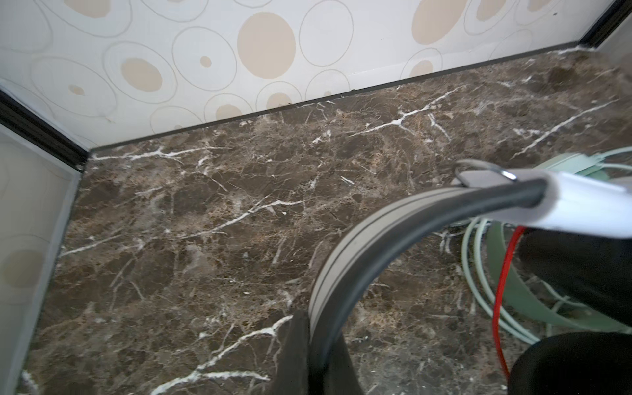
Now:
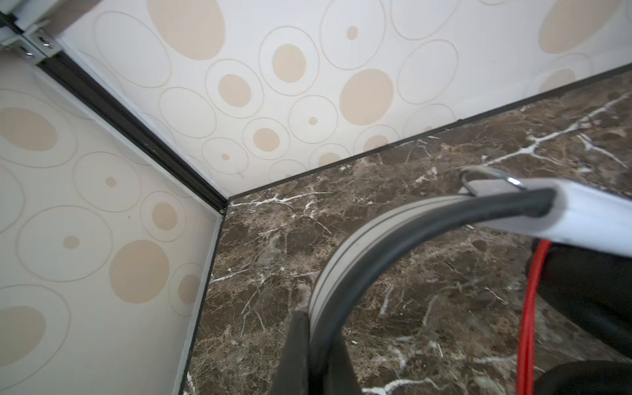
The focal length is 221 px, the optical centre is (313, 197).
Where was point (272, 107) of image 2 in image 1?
[146, 30]
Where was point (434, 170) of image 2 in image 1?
[328, 132]
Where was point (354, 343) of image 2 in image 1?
[246, 293]
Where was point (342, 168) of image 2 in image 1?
[242, 123]
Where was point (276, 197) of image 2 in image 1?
[160, 151]
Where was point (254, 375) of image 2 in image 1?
[129, 349]
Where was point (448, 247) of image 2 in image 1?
[334, 200]
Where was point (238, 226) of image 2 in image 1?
[105, 184]
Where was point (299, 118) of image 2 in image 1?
[187, 55]
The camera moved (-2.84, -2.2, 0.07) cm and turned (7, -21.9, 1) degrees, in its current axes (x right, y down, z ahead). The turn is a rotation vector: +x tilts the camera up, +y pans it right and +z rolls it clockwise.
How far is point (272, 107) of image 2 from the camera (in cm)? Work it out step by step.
In image 1: (146, 30)
Lens distortion: small, but non-square pixels can throw off triangulation
Depth ≈ 43.4 cm
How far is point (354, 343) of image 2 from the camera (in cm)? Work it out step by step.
In image 1: (246, 293)
Lens distortion: small, but non-square pixels can throw off triangulation
Depth ≈ 30.0 cm
